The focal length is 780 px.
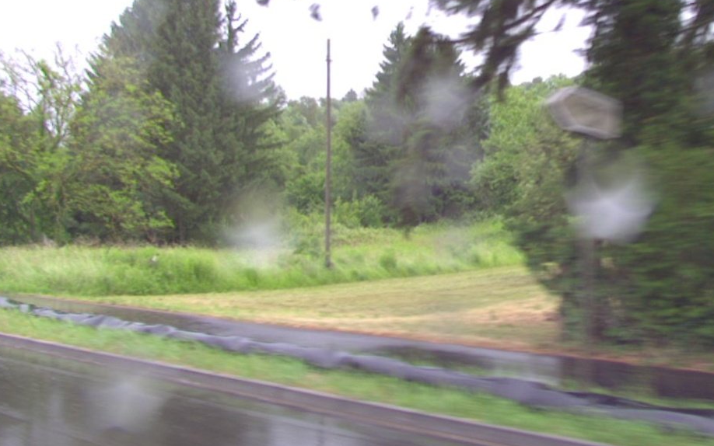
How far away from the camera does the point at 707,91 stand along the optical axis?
12042 millimetres

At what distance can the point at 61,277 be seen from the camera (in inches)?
1032

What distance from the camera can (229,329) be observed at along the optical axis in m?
13.7

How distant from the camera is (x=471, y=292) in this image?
28035mm

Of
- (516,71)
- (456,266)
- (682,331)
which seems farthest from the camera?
(456,266)

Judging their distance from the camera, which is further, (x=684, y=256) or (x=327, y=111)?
(x=327, y=111)

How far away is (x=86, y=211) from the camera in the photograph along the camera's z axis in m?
52.7

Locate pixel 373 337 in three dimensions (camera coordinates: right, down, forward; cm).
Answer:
(29, 175, 1221)

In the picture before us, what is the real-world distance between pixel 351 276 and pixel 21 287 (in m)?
14.9

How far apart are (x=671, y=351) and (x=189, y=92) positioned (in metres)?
51.2

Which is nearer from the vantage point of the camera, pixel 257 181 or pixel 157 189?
pixel 157 189

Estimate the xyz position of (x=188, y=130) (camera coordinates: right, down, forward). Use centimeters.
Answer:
(-1152, -631, 5615)

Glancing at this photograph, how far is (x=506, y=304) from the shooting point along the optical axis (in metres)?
22.9

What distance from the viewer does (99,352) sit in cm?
1175

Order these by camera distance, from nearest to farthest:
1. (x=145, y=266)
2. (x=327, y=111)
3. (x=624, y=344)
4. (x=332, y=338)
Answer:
(x=624, y=344) < (x=332, y=338) < (x=145, y=266) < (x=327, y=111)

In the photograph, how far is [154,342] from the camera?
1170 centimetres

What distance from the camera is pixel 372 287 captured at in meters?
32.7

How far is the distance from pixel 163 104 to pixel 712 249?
51922 millimetres

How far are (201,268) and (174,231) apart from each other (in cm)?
2773

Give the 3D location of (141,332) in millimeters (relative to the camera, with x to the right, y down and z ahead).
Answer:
(-3254, 1640, 12424)

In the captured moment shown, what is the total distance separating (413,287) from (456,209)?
47008 millimetres

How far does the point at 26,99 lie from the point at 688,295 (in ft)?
147

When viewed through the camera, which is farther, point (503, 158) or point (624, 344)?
point (503, 158)
